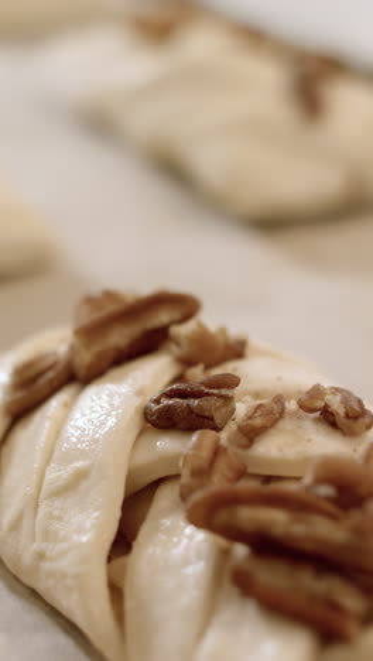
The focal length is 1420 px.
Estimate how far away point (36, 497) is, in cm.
26.5
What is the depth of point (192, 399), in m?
0.264
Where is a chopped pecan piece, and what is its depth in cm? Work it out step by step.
Location: (304, 593)
Opposite edges: (233, 567), (365, 617)
Apparent size = sqrt((365 - 233)^2 + (617 - 567)^2) = 141 px
Real size: about 2.2 cm
Distance from the camera = focal length * real size / apparent size = 1420 * 2.2 / 141 = 22.2 cm
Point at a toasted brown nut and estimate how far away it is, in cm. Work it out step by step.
Location: (257, 499)
Opposite edges: (188, 503), (338, 507)
Apparent size = sqrt((338 - 188)^2 + (507 - 503)^2) = 150 px
Real size: about 2.4 cm
Distance from the camera = focal length * real size / apparent size = 1420 * 2.4 / 150 = 22.7 cm
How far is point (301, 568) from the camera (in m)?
0.222
